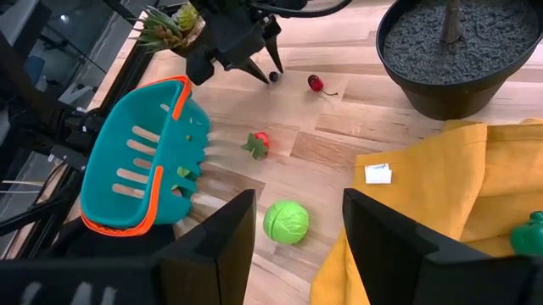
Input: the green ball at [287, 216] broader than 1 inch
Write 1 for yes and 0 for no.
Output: 1
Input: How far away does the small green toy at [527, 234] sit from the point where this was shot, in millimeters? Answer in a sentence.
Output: The small green toy at [527, 234] sits 204 millimeters from the camera.
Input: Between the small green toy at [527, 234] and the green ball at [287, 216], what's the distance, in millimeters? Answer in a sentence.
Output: Taking depth into account, the small green toy at [527, 234] and the green ball at [287, 216] are 201 millimeters apart.
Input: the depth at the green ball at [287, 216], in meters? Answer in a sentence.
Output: The distance from the camera to the green ball at [287, 216] is 0.299 meters.
